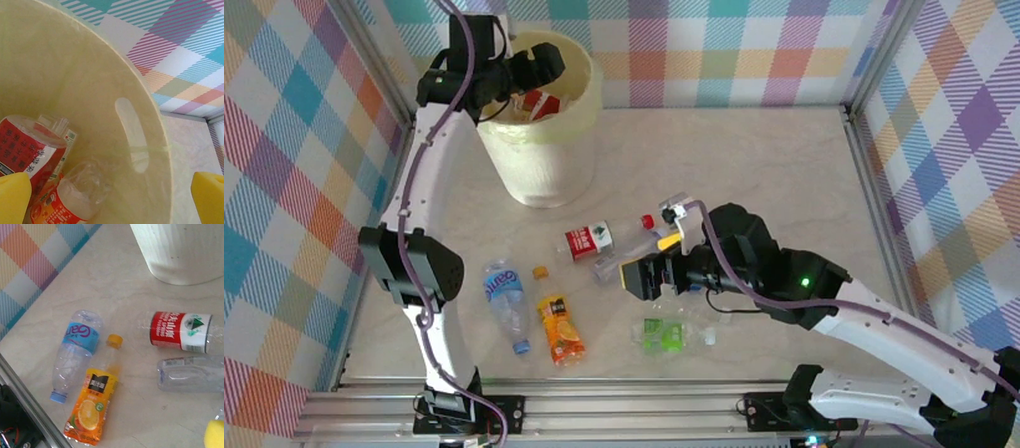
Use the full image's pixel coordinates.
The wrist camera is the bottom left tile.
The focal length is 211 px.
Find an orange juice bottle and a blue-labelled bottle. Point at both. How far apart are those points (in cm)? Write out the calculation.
Orange juice bottle: pixel (92, 406), depth ≈ 35.1 cm
Blue-labelled bottle: pixel (72, 352), depth ≈ 42.0 cm
Difference in the image plane ≈ 9.8 cm
Depth difference = 42.0 − 35.1 = 6.9 cm
Total distance = √(difference in the image plane² + depth difference²) = √(9.8² + 6.9²) = 12.0 cm
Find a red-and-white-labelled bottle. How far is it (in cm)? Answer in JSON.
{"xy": [183, 332], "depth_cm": 33.2}
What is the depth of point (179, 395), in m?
0.349
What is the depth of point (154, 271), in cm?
46.7
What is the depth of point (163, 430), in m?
0.337
